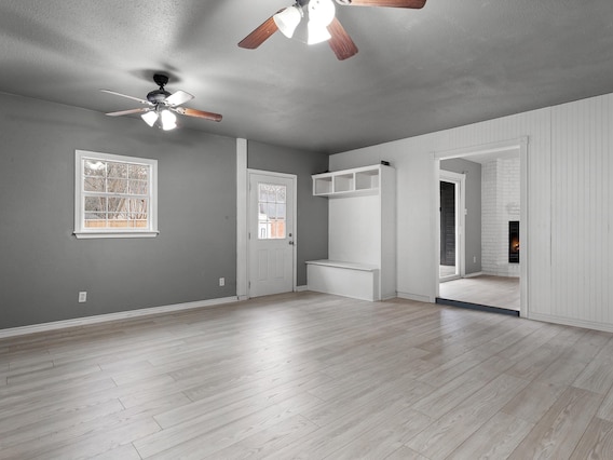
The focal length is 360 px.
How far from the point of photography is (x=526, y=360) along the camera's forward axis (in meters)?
3.12

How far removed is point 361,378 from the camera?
2.77 meters

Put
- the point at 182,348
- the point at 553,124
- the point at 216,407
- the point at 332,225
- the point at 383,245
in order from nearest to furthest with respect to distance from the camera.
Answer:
the point at 216,407 < the point at 182,348 < the point at 553,124 < the point at 383,245 < the point at 332,225

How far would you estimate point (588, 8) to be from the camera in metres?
2.35

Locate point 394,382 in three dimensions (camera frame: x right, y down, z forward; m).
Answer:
(0.66, 1.15, 2.68)

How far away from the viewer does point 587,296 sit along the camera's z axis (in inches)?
159

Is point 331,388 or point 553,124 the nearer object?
point 331,388

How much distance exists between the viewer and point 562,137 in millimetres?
4196

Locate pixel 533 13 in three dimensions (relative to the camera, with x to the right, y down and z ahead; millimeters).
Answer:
(1551, -1477, 2424)

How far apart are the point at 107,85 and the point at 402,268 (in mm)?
4767

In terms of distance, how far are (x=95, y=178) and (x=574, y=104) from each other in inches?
229

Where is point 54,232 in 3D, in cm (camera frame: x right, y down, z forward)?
(-294, 3, 418)

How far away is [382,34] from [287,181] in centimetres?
393

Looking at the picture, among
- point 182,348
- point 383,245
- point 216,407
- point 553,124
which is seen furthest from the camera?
point 383,245

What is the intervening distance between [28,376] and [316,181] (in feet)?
16.7

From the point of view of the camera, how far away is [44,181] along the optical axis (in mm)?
4120

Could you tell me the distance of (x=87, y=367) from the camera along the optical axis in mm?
3025

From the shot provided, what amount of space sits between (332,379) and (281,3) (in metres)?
2.69

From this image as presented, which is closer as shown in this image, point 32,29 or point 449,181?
point 32,29

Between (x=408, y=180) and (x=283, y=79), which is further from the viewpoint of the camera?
(x=408, y=180)

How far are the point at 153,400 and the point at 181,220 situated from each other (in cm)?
314

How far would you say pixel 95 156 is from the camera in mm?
4461

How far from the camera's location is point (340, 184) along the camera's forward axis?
6.62m
